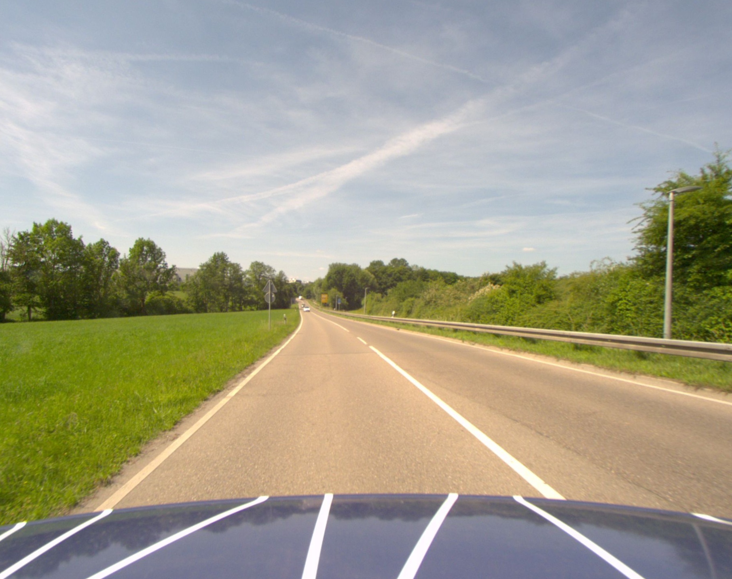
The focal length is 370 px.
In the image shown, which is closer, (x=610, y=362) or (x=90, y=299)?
(x=610, y=362)

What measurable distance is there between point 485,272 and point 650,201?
27.6 meters

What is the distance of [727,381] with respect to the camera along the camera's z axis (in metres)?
6.90

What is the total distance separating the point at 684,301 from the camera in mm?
12461

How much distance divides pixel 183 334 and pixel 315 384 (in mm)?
14430

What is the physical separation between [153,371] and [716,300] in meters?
15.7

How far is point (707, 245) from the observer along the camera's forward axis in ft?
38.4

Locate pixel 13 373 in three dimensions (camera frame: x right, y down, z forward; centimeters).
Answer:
(-850, 200, 789)

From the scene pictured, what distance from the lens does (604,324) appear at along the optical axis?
15.7 meters

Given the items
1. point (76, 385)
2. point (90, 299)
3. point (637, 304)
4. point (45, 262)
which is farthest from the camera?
point (90, 299)

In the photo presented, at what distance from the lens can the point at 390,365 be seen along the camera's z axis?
393 inches

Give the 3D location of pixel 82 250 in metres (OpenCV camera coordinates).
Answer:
(-49.16, -6.81, 59.00)

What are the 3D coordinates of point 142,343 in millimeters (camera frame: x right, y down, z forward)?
(-9168, 2191, 13963)

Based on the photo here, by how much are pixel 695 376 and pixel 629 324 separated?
7.71 metres

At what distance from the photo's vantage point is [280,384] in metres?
7.79

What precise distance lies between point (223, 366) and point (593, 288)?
15.3 metres

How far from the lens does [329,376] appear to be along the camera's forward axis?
28.3 ft

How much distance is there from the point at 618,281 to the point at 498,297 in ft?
24.9

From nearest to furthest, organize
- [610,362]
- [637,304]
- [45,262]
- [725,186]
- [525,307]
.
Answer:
[610,362] → [725,186] → [637,304] → [525,307] → [45,262]

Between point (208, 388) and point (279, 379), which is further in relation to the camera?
point (279, 379)

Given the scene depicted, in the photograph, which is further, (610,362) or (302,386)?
(610,362)

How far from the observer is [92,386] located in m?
6.73

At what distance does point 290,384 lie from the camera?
7.82 metres
